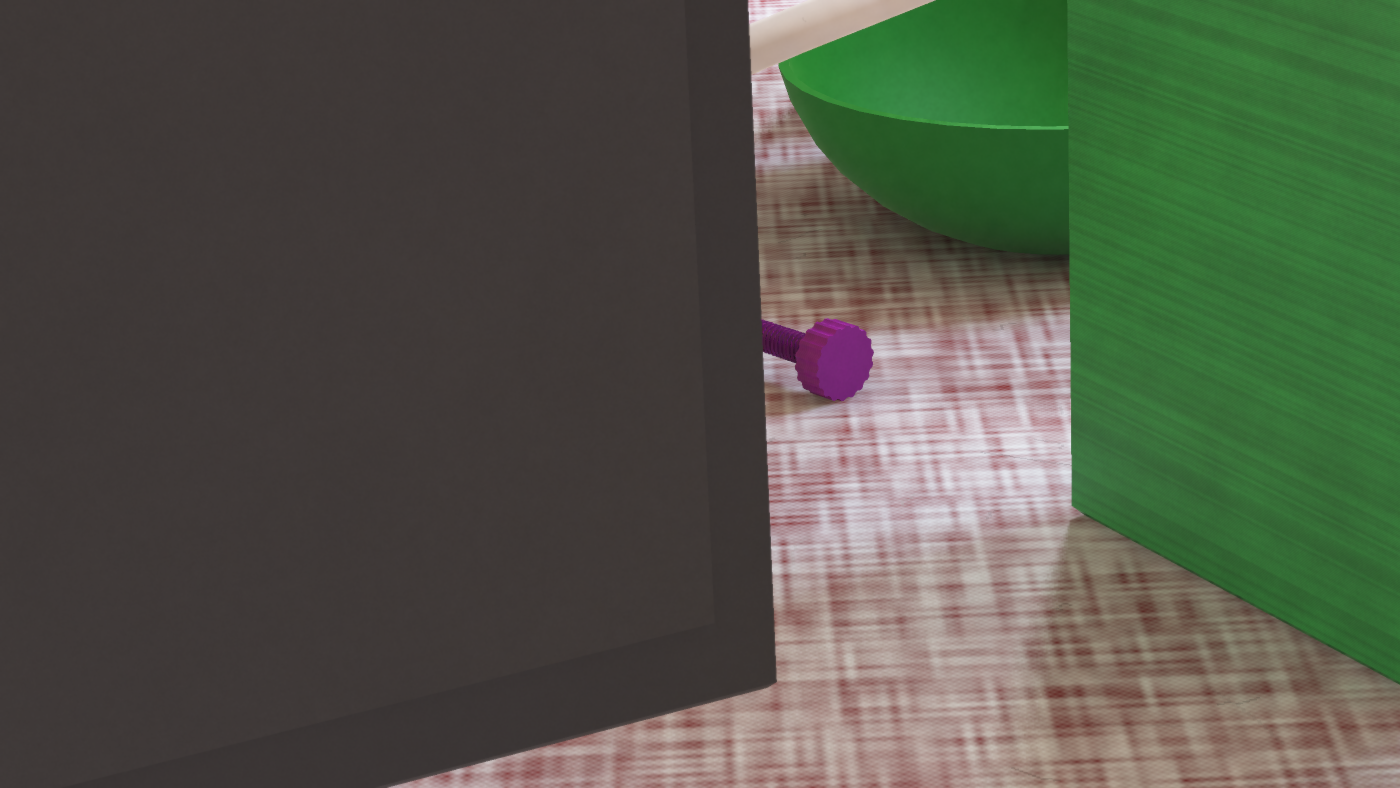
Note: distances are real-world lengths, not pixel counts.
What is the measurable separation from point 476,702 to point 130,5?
0.336 ft

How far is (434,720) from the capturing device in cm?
43.4

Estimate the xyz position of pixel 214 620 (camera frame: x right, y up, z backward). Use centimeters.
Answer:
(-5.9, -2.7, -41.5)

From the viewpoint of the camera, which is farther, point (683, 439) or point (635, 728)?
point (635, 728)

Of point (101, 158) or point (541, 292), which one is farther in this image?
point (541, 292)

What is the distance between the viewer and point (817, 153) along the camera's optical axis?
1.046 m

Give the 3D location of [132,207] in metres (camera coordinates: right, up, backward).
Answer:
(-0.065, 0.021, -0.394)

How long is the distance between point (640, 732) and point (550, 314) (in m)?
0.264

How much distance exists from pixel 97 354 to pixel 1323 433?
1.128 ft

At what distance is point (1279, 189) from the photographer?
0.678 m

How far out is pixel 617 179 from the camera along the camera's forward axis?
42.2cm

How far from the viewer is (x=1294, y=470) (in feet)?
2.274

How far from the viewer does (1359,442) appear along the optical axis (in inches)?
26.47

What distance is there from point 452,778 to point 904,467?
7.04 inches

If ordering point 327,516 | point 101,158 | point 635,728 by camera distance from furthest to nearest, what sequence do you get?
point 635,728 → point 327,516 → point 101,158

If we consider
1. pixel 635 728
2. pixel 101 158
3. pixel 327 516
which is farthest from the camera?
pixel 635 728

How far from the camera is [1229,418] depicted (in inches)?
27.91

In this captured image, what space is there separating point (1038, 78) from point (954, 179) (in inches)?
5.21

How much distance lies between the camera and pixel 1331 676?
2.249ft

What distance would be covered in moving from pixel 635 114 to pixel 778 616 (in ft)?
1.036

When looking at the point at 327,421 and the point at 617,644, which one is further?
the point at 617,644

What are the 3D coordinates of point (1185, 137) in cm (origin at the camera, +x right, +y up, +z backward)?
(9.9, 5.2, -70.2)

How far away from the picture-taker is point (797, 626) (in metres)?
0.720
